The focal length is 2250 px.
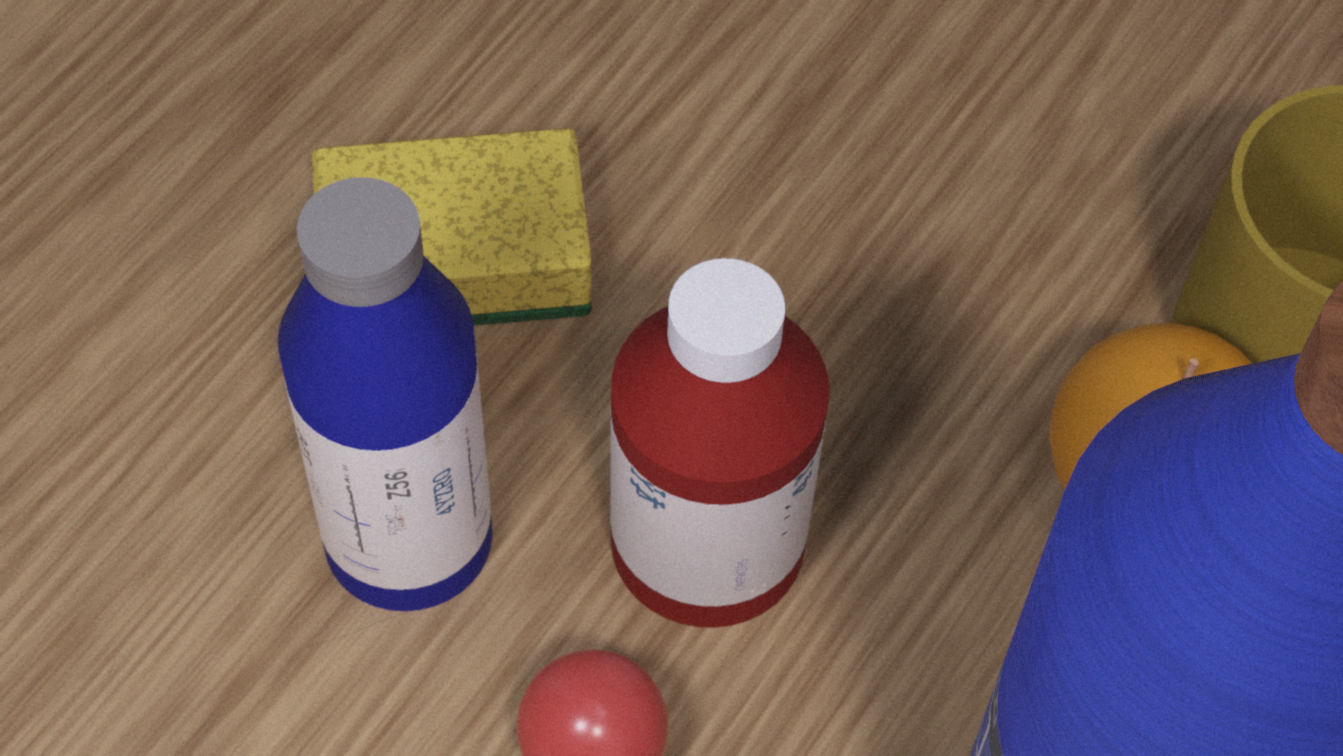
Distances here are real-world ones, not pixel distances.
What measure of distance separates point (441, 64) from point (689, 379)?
0.242 meters

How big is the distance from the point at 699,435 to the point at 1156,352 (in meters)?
0.151

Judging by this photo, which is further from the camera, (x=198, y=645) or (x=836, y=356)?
(x=836, y=356)

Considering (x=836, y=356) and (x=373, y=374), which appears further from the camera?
(x=836, y=356)

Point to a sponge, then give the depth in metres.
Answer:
[490,215], 0.714 metres

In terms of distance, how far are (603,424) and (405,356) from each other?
149 mm

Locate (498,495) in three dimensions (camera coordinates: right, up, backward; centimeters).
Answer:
(-5.4, -3.6, -69.6)

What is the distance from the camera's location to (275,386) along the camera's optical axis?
0.715 m

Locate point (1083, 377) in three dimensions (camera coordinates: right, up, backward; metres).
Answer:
(0.122, 0.000, -0.665)

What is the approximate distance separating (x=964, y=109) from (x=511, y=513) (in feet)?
0.724

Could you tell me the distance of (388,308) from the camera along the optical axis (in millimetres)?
560

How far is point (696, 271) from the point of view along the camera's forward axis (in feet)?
1.922

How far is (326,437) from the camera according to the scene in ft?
1.948

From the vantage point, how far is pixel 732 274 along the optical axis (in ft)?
1.921

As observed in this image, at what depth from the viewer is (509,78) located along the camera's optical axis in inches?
30.85

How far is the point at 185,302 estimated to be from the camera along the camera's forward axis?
73.1cm

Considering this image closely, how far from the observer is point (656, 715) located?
0.623m
